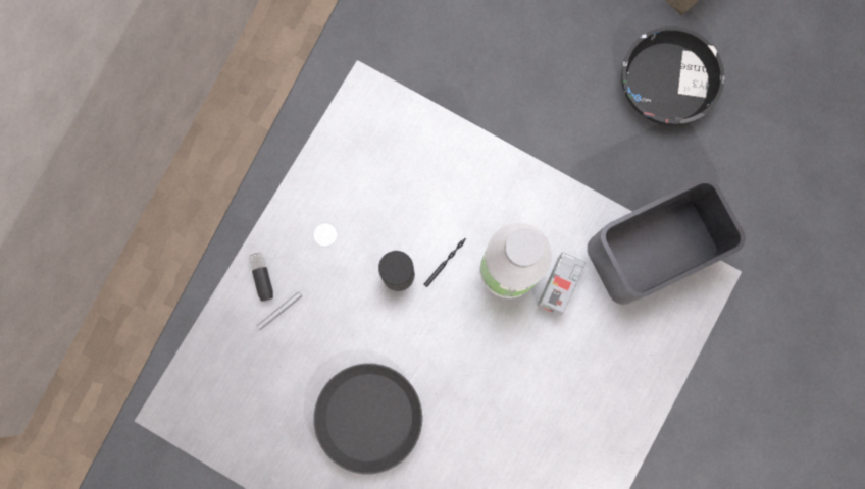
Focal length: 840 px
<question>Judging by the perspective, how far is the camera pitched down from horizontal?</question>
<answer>about 81°</answer>
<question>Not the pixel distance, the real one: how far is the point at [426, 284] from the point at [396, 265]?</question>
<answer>about 5 centimetres</answer>
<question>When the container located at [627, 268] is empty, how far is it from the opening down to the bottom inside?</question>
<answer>about 6 centimetres</answer>
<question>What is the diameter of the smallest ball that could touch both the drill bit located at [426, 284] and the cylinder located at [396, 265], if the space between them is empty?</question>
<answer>about 1 centimetre</answer>
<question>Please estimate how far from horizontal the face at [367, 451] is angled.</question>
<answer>about 0°</answer>
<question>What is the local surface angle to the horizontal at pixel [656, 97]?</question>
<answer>about 0°</answer>
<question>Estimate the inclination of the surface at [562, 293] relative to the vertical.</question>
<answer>about 90°</answer>
